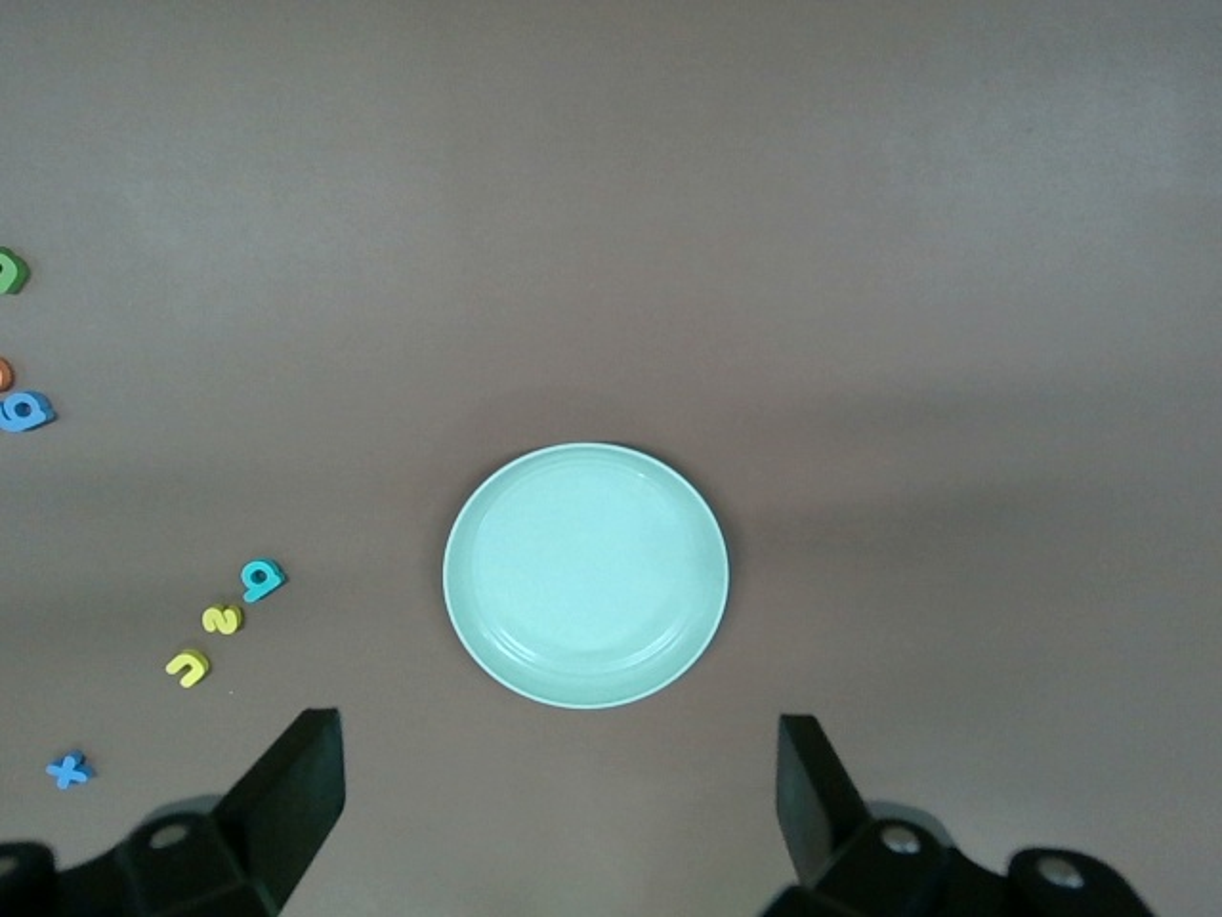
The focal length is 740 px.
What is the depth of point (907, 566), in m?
0.540
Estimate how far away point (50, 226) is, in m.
0.473
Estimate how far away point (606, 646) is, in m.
0.547
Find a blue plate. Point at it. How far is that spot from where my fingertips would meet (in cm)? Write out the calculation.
Where the fingertips would meet: pixel (566, 730), depth ~ 16.4 cm
Blue plate: pixel (587, 564), depth ~ 53.2 cm
Ahead = object depth - fingertip depth = 53.2 - 16.4 = 36.8 cm
Right of the fingertips ~ -1.0 cm
Down from the fingertips ~ 1.4 cm
Total distance = sqrt(ahead**2 + right**2 + down**2) = sqrt(36.8**2 + (-1.0)**2 + 1.4**2) = 36.8 cm
